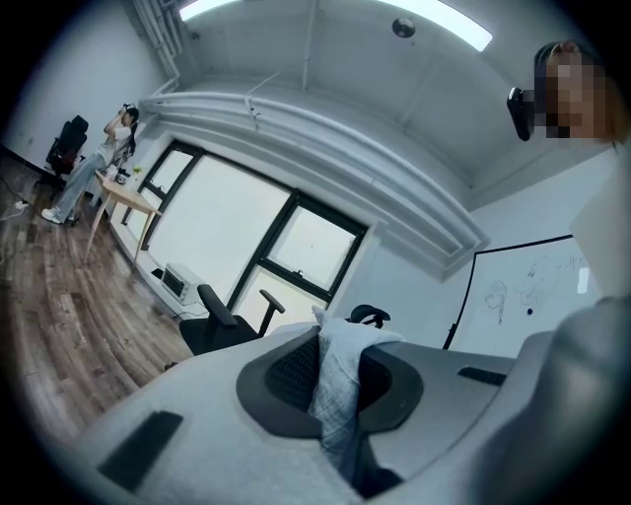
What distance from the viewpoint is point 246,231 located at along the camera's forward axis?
1564 mm

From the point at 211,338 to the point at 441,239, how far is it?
7.008 feet

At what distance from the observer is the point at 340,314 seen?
1249mm

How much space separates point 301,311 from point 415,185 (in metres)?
1.612

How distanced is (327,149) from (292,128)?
15.05 inches

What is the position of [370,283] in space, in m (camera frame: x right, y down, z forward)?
(0.462, 0.292, 1.336)

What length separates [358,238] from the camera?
5.422 feet

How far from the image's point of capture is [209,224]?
1.530 meters

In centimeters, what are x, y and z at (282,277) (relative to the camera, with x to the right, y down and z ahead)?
(-40.1, 26.6, 152.2)

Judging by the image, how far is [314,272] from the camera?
1596 mm

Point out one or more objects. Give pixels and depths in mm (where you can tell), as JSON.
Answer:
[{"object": "cloth", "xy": [341, 381]}, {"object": "chair", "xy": [222, 331], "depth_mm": 740}]

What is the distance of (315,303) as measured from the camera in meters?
1.546

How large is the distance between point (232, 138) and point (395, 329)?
2.838 m

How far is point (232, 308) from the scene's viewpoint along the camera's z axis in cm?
138.5

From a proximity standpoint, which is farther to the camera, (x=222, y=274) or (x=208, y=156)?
(x=208, y=156)

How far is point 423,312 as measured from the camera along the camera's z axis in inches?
53.05

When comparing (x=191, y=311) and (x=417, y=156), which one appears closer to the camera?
(x=191, y=311)

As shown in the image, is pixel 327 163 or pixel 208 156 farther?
pixel 208 156
